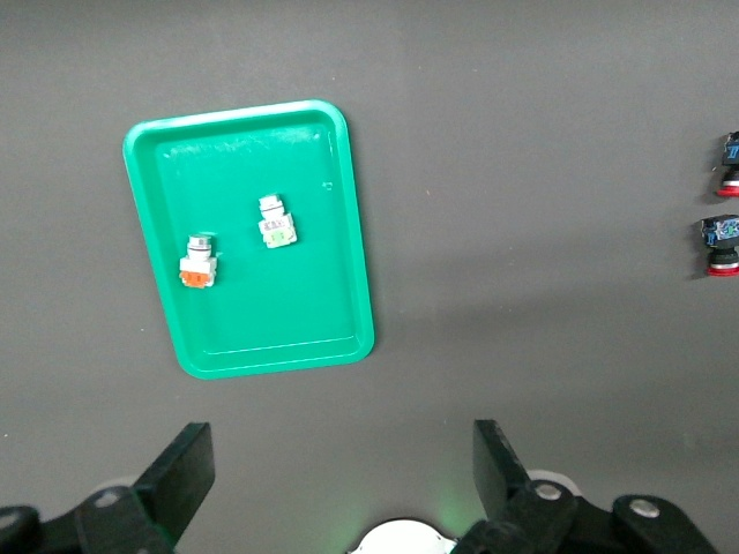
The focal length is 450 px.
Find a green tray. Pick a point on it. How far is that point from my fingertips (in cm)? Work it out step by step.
Where the fingertips would meet: at (344, 451), depth ≈ 16.4 cm
Green tray: at (285, 308), depth ≈ 60.3 cm
Ahead = object depth - fingertip depth = 60.3 - 16.4 = 43.9 cm
Right of the fingertips ≈ -10.7 cm
Down from the fingertips ≈ -2.6 cm
Distance = sqrt(ahead^2 + right^2 + down^2) = sqrt(43.9^2 + (-10.7)^2 + (-2.6)^2) = 45.3 cm
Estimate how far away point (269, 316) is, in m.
0.61
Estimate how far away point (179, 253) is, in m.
0.58
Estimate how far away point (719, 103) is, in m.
0.54
